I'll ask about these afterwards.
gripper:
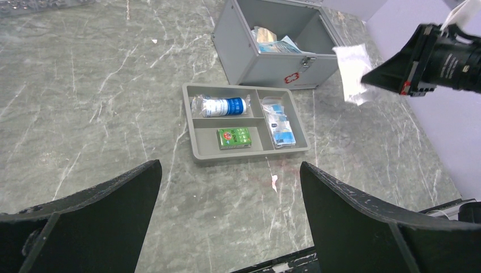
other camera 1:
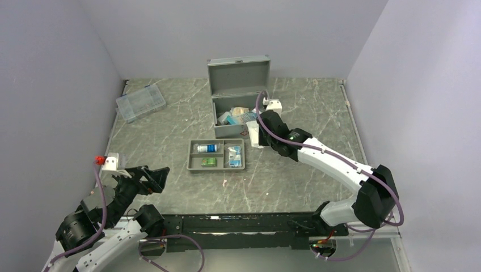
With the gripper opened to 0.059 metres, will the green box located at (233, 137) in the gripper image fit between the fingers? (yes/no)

Yes

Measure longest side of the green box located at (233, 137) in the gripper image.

About 0.058 metres

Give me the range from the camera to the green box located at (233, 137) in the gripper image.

About 0.431 metres

